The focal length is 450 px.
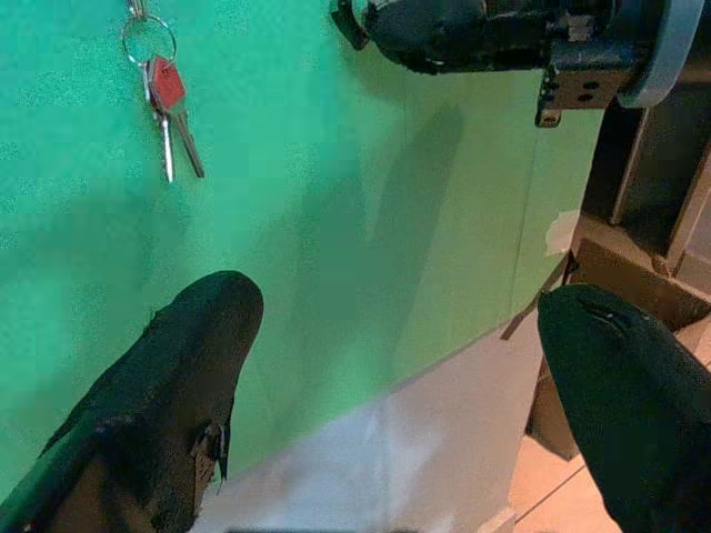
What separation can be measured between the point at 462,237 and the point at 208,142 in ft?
0.666

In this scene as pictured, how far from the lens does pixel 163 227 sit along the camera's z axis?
20.9 centimetres

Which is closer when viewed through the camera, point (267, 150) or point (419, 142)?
point (267, 150)

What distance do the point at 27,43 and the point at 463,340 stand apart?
0.357 meters

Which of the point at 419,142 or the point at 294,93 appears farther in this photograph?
the point at 419,142

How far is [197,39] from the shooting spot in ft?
0.607

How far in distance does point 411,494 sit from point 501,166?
372mm

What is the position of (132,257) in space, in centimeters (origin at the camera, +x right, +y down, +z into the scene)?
(-10.4, -0.4, 20.7)

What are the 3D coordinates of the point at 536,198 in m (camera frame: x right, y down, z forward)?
(0.147, -0.057, 0.377)

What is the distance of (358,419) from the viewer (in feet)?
1.217

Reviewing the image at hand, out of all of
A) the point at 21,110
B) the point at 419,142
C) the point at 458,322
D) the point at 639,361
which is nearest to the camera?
the point at 639,361

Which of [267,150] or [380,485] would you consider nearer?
[267,150]

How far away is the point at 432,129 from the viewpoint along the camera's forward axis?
0.908 ft

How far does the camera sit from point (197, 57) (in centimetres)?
18.8

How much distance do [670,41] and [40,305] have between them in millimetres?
262

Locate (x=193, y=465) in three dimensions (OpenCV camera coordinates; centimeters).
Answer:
(-2.5, 3.0, 6.9)

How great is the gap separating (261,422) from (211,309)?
250mm

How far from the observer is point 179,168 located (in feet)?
0.661

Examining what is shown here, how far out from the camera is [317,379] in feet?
1.039

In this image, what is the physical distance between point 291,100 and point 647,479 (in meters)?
0.203

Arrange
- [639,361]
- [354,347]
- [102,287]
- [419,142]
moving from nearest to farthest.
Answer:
1. [639,361]
2. [102,287]
3. [419,142]
4. [354,347]

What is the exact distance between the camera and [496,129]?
0.309 meters

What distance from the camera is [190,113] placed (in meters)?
0.195
